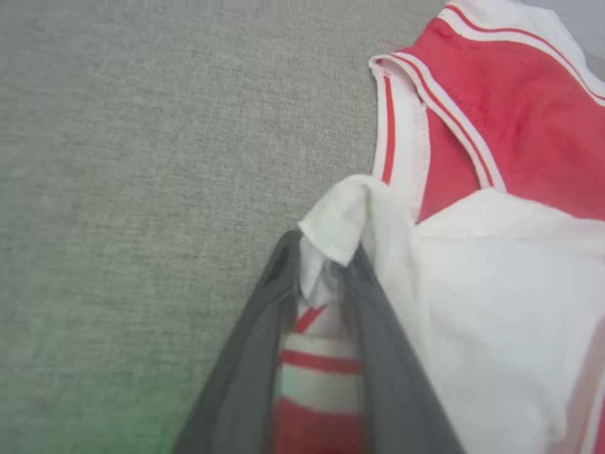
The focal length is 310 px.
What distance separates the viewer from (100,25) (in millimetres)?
138

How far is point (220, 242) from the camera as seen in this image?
10.6 centimetres

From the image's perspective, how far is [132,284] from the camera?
0.314 ft

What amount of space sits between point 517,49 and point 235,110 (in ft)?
0.571

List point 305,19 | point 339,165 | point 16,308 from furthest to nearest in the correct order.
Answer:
point 305,19 > point 339,165 > point 16,308

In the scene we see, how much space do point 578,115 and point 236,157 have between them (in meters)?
0.183

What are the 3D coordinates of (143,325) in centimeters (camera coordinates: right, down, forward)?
(-4.5, 2.8, 9.2)

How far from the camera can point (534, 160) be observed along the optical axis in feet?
0.467

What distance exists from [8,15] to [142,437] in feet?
0.575

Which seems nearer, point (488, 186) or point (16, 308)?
point (16, 308)

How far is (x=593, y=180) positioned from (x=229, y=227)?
0.172 m

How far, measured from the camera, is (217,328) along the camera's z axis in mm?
96

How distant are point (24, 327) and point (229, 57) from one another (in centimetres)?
12.8

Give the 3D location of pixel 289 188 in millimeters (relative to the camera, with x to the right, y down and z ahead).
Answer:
(-5, -15, 121)

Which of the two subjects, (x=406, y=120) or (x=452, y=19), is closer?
(x=406, y=120)

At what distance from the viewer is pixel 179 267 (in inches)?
3.95

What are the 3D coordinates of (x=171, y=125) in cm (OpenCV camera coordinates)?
(-5.0, -3.9, 12.2)

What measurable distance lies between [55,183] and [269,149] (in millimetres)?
72

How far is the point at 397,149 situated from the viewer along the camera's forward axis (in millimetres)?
138

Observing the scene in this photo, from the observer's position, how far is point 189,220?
107mm

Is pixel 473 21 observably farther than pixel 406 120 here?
Yes

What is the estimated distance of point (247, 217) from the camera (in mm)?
112

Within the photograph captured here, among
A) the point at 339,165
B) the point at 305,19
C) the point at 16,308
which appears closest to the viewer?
the point at 16,308
